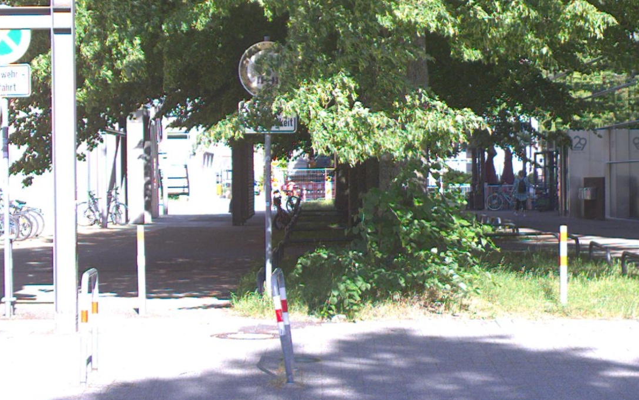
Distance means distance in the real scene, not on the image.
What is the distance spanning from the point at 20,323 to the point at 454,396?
6516 millimetres

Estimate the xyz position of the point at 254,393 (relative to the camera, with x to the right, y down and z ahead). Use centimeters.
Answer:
(-49, 145, 1514)

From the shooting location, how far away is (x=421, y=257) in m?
21.3

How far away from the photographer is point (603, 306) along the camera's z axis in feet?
68.3

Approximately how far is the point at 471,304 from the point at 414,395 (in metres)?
5.93

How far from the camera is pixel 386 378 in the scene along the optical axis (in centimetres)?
1595

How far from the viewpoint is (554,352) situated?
58.1 feet

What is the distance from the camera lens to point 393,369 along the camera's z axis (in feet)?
54.3

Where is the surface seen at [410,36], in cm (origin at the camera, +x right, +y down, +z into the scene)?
(97, -173, 2129)

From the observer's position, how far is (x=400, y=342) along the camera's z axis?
18.4 m

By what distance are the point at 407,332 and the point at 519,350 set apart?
1.70 metres

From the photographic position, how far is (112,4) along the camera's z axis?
72.6 ft

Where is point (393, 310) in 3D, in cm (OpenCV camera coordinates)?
(76, 114, 2079)

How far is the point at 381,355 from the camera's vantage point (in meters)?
17.4

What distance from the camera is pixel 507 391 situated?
50.0 ft
